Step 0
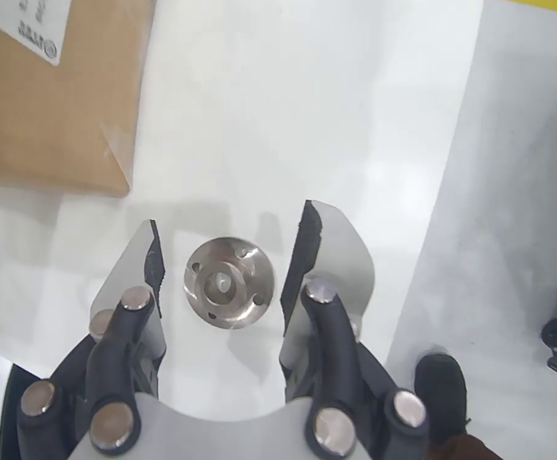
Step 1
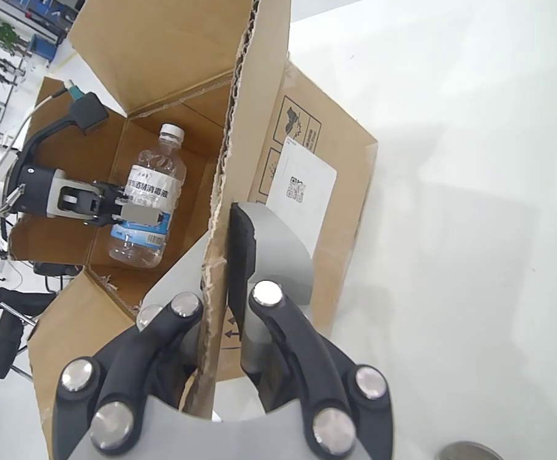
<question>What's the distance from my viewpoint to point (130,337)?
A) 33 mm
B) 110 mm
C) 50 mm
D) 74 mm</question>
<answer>D) 74 mm</answer>
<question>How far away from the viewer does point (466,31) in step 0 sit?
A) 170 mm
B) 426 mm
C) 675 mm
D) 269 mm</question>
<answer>A) 170 mm</answer>
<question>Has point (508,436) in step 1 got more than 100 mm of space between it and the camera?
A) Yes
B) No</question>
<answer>A) Yes</answer>
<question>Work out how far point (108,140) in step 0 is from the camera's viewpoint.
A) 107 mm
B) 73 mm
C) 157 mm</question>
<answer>C) 157 mm</answer>
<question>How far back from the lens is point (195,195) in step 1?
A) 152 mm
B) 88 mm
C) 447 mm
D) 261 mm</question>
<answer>C) 447 mm</answer>
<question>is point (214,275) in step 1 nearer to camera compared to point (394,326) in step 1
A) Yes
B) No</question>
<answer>A) Yes</answer>
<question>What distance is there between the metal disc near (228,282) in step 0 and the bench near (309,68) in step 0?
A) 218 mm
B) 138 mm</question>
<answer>B) 138 mm</answer>
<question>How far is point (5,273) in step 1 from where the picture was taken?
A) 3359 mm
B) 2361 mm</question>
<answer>A) 3359 mm</answer>
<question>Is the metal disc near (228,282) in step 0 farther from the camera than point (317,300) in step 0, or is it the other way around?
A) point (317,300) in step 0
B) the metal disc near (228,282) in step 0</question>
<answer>B) the metal disc near (228,282) in step 0</answer>
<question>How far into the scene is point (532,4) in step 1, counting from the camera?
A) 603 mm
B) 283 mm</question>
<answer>B) 283 mm</answer>
